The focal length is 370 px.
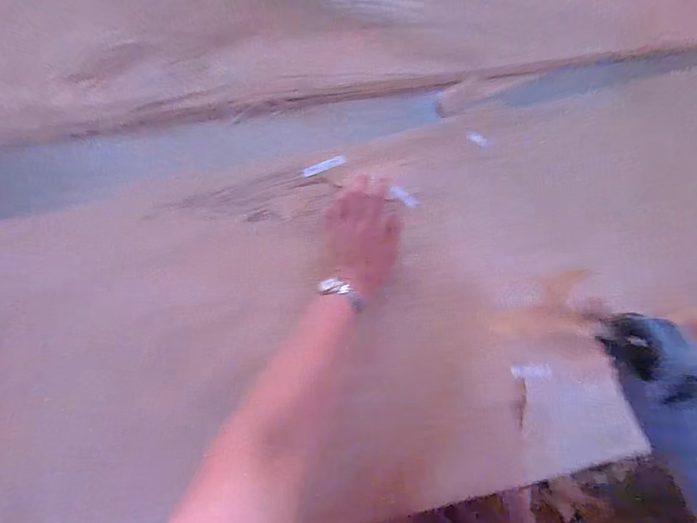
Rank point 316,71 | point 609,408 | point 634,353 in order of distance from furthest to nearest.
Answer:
point 316,71, point 609,408, point 634,353

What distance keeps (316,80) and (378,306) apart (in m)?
0.36

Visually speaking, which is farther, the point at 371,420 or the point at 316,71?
the point at 316,71

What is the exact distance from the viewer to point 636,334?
363mm

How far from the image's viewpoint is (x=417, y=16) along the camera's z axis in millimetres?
566

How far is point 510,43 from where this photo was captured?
0.56 m

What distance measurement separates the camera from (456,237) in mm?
531

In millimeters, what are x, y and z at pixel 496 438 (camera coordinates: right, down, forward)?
(204, 243, 507)

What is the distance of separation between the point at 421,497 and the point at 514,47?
67.0 cm

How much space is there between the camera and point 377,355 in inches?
20.56

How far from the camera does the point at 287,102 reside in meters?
0.56

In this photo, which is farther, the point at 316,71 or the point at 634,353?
the point at 316,71

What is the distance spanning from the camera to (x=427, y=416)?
522 millimetres

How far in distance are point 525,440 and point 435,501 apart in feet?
0.48

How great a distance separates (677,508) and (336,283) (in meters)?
0.39

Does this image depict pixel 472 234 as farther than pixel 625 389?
Yes

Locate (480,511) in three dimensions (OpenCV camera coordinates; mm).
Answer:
(173, 328, 484)

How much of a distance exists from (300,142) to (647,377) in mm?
509

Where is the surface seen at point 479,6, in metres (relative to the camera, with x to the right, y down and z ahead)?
(0.201, -0.392, 0.554)

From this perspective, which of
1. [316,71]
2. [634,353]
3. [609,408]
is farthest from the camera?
[316,71]

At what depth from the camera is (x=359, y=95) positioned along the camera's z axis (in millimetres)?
579

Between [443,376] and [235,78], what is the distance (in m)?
0.54

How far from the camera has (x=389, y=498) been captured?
49.6cm
